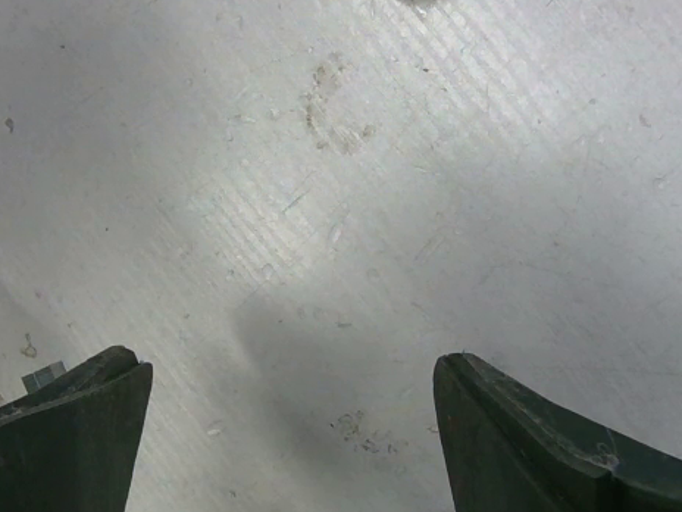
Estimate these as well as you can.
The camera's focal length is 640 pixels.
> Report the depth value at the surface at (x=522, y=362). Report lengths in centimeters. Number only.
16.4
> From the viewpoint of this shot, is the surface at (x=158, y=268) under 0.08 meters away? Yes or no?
No
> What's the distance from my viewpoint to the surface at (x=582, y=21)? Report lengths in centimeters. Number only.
15.3
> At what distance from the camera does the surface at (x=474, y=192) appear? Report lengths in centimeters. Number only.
16.3
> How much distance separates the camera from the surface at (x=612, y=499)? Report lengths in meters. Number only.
0.070
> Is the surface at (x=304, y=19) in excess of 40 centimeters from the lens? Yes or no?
No
